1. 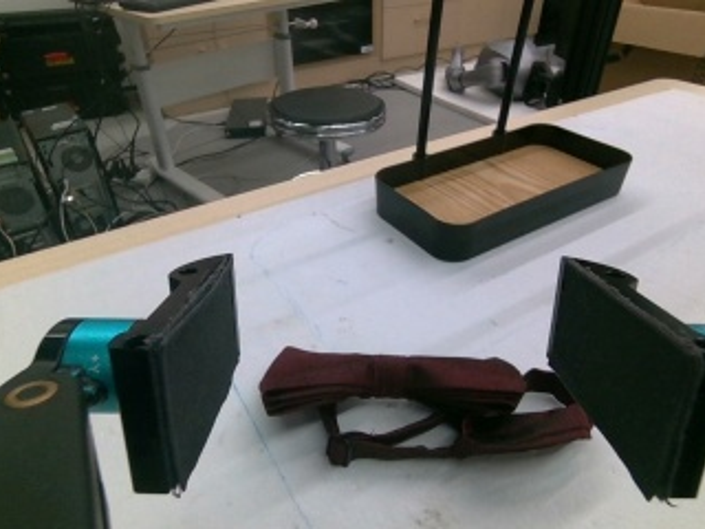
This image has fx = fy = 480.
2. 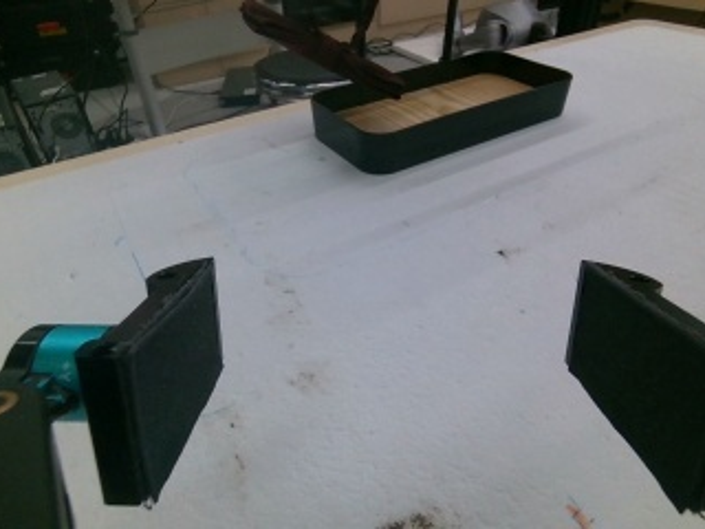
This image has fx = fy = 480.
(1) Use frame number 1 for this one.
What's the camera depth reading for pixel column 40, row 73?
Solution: I'd estimate 2.20 m.
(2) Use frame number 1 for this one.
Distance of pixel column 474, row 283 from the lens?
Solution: About 0.31 m from the camera.
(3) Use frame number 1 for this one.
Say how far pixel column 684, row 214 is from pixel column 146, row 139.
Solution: It's about 2.09 m.
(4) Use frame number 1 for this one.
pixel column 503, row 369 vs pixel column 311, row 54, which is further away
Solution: Pixel column 311, row 54.
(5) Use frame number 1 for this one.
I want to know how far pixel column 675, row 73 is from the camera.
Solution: I'd estimate 1.75 m.
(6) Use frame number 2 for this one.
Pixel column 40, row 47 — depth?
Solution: Estimated at 2.21 m.
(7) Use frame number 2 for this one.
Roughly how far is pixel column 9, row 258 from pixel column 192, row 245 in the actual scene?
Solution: Around 0.11 m, point to point.
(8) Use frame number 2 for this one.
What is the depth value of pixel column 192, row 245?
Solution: 0.27 m from the camera.
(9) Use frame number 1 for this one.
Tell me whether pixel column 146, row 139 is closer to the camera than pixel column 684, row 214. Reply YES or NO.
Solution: NO.
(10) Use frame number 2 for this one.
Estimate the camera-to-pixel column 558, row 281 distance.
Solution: The depth is 0.24 m.
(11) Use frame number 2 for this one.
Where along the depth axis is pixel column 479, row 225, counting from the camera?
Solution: 0.28 m.
